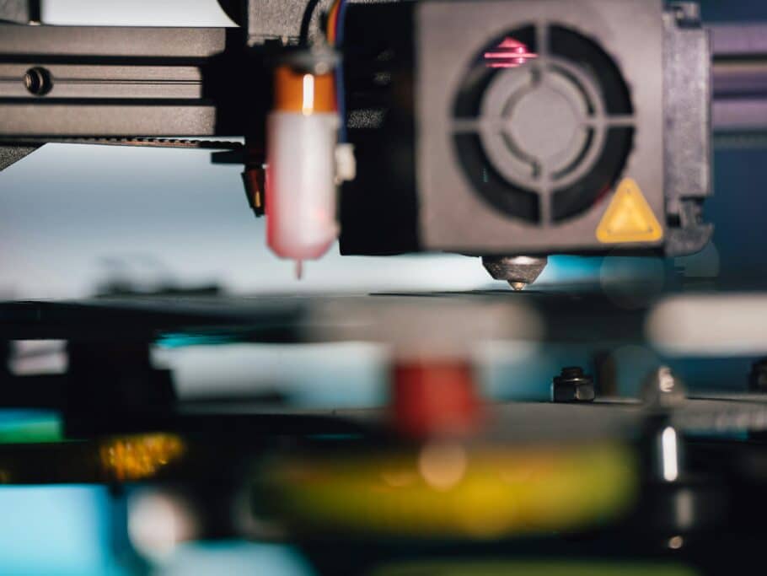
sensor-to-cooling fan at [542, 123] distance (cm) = 25.0
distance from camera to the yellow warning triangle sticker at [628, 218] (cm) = 25.3
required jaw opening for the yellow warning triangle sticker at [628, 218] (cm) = 1.2
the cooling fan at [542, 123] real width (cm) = 3.8
